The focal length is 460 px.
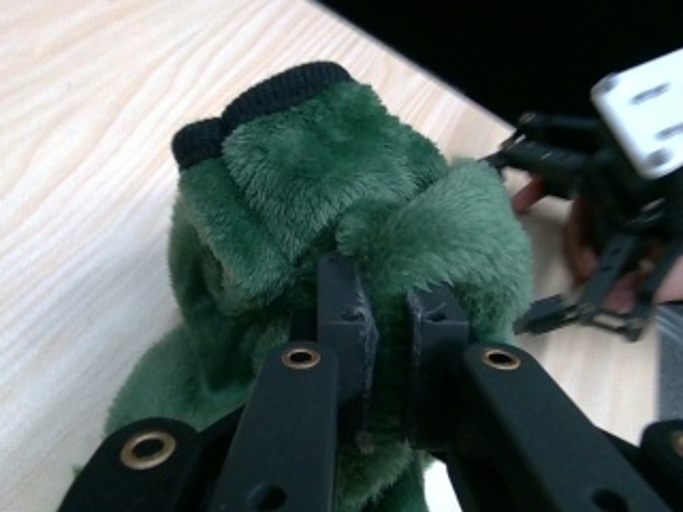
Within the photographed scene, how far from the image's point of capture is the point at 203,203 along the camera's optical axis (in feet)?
0.393

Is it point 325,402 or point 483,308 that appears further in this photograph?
point 483,308

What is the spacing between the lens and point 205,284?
143 millimetres

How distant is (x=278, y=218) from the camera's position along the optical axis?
11.4 cm

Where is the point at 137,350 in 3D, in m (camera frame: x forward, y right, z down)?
(0.196, -0.087, 0.041)

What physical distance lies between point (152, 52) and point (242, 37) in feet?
0.222

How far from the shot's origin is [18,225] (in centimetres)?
20.6

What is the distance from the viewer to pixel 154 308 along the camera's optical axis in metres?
0.208

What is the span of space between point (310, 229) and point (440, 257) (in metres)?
0.033

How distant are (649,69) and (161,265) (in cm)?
23.7

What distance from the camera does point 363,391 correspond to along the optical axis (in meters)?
0.084

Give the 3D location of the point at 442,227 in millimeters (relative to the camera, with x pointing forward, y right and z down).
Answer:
(95, 20, -6)

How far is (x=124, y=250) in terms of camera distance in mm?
218

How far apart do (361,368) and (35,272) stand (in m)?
0.180

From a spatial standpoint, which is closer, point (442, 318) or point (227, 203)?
point (442, 318)

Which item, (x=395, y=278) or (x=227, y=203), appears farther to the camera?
(x=227, y=203)

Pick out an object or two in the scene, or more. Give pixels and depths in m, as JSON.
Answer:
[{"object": "black ribbed cuff", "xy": [291, 90], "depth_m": 0.131}]

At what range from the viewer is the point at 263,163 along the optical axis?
0.387ft
